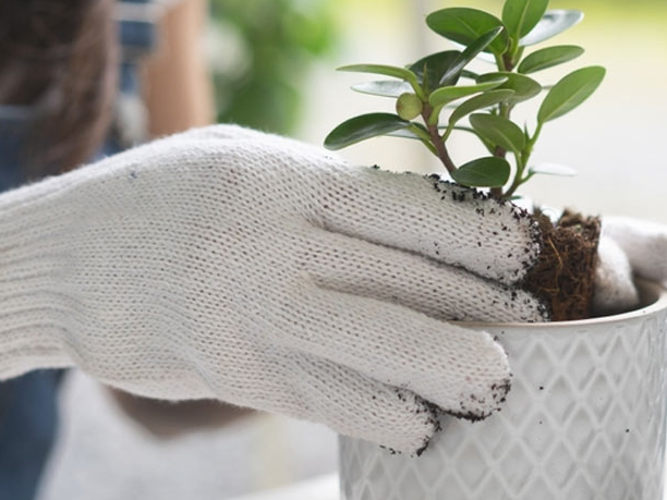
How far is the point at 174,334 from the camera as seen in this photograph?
49 cm

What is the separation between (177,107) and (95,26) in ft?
0.85

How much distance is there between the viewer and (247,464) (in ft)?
7.82

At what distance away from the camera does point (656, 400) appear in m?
0.48

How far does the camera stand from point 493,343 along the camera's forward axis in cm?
43

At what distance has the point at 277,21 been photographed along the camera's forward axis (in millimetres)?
2158

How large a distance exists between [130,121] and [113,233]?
1.62ft

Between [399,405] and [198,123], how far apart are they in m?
0.71

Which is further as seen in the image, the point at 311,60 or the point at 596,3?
the point at 596,3

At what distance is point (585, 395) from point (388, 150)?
6.11ft

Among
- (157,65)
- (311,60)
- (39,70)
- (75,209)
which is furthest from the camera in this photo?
(311,60)

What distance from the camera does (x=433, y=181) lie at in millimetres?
453

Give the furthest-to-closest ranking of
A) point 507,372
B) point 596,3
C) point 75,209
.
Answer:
point 596,3 > point 75,209 > point 507,372

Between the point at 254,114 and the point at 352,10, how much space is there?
863 millimetres

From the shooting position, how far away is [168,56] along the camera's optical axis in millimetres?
1097

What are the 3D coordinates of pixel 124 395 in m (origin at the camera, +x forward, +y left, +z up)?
(0.95, 0.18, -0.13)

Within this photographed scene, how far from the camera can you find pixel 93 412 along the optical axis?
8.73 ft

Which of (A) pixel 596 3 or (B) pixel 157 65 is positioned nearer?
(B) pixel 157 65

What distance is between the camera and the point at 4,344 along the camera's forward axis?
55 cm

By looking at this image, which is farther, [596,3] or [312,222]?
[596,3]

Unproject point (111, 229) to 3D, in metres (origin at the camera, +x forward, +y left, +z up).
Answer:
(0.50, 0.10, 0.01)

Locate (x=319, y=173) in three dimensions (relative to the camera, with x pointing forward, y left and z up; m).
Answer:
(0.46, 0.01, 0.03)

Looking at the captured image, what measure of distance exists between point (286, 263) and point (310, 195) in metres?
0.03
